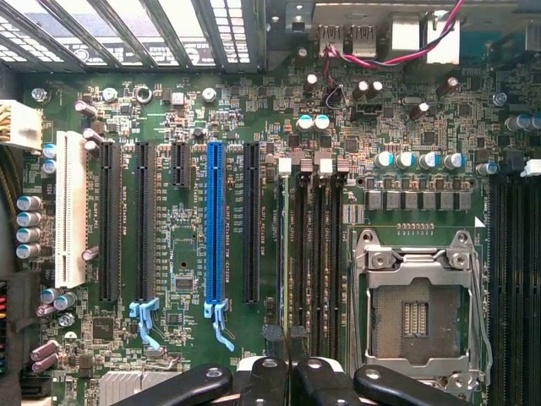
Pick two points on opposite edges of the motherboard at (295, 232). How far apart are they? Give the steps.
Physical span ≈ 26.8 cm
Opposite edges: (40, 233), (488, 232)
Apparent span = sqrt((488 - 40)^2 + (233 - 232)^2) = 448 px
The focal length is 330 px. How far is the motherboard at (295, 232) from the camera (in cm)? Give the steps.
Depth = focal length * physical span / apparent span = 330 * 26.8 / 448 = 19.7 cm
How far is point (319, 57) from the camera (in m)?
0.186
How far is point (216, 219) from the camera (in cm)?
19.0
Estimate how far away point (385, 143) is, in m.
0.197
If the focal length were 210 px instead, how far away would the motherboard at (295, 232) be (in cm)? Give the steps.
Depth = focal length * physical span / apparent span = 210 * 26.8 / 448 = 12.6 cm
